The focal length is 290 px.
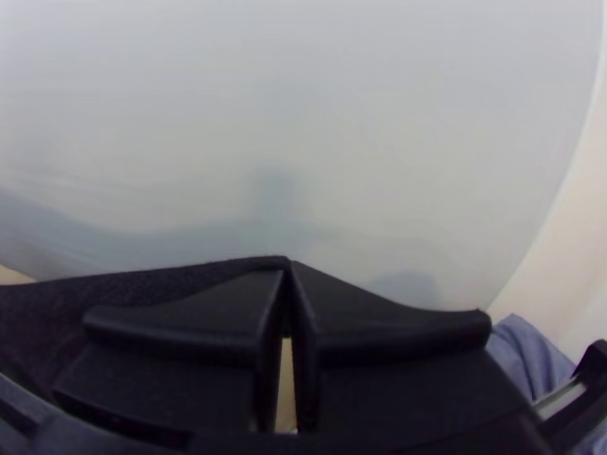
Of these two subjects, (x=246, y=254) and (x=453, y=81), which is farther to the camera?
(x=246, y=254)

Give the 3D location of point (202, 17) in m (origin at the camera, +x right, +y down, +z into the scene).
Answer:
(-0.109, -0.226, 0.239)

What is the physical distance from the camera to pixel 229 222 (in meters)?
0.393

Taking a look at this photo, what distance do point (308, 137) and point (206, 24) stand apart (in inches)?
7.10

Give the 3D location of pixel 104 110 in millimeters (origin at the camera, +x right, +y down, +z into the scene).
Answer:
(-256, -143, 284)

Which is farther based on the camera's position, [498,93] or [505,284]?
[505,284]

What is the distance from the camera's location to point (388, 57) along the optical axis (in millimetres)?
283

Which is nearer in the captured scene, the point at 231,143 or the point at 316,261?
the point at 231,143

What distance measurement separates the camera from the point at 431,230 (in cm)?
43.4

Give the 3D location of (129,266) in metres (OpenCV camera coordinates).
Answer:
(-0.294, 0.075, 0.428)

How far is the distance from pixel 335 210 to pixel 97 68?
1.225 feet

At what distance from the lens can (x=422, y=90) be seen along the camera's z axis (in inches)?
12.10

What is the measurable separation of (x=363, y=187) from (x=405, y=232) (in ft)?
0.361

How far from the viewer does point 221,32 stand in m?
0.253

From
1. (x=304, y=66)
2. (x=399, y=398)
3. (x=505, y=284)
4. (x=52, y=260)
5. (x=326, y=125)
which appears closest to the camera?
(x=399, y=398)

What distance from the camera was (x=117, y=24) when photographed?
224mm

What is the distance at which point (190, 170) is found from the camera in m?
0.345

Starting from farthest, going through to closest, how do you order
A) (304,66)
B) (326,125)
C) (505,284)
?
(505,284), (326,125), (304,66)

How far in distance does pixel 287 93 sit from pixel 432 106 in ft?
0.607

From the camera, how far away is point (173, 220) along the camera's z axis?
38.5 cm

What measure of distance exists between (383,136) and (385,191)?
0.079 meters

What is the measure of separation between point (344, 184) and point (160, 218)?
263 mm

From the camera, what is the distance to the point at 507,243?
0.479 m
